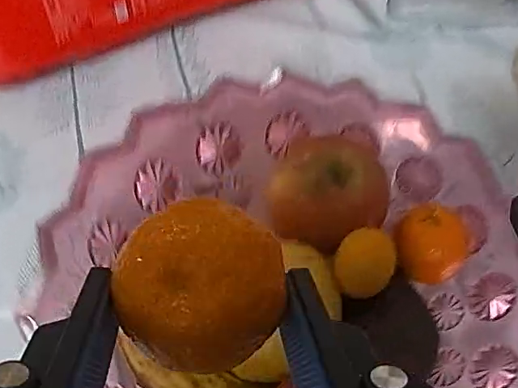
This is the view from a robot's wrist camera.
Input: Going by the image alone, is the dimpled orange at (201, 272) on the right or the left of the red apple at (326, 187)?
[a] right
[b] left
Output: b
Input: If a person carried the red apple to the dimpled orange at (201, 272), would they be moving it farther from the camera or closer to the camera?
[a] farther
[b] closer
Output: b
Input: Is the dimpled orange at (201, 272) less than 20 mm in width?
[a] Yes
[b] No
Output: b
